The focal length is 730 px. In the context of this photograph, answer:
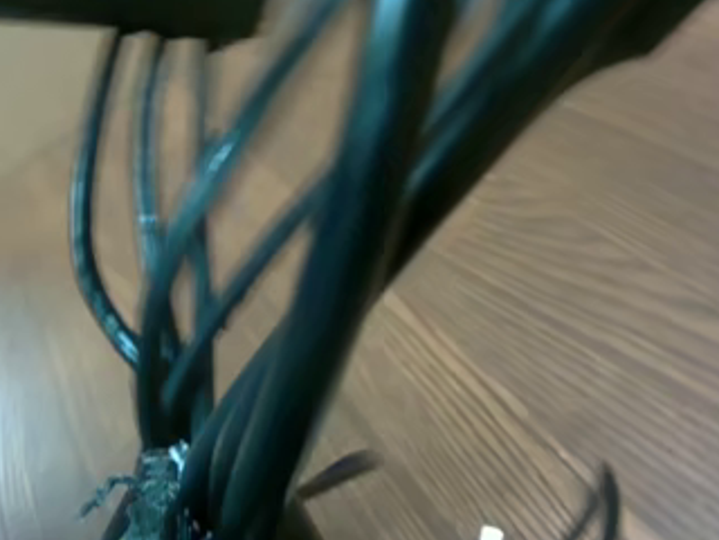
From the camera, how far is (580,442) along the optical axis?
0.41 m

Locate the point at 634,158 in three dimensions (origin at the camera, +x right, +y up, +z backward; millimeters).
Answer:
(188, 79, -545)

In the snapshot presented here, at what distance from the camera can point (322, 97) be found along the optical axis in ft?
2.38

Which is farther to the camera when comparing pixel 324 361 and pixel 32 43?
pixel 32 43

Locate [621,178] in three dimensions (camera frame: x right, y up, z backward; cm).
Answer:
(17.6, 6.4, -53.5)

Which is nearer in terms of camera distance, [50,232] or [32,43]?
[50,232]

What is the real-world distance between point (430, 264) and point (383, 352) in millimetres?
79

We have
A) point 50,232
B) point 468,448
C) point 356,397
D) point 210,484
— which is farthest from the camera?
point 50,232

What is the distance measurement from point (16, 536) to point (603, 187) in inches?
18.04

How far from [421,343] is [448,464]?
8.7cm

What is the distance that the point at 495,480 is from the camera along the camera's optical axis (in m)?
0.41

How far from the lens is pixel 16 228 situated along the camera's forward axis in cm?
73.4

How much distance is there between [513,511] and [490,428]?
0.05 m

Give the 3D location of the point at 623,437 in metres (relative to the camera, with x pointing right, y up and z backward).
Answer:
(0.131, -0.084, -0.404)

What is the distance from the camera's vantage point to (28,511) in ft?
1.54

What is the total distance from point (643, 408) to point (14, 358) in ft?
1.53

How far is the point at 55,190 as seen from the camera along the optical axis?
76.4 cm

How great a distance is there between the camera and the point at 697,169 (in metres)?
0.52

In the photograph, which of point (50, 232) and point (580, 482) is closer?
point (580, 482)

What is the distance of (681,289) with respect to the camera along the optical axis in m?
0.46

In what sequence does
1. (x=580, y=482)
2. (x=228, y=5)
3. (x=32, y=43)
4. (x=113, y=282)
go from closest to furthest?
(x=228, y=5), (x=580, y=482), (x=113, y=282), (x=32, y=43)

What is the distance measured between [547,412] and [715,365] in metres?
0.09

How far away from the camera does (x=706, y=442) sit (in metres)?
0.39
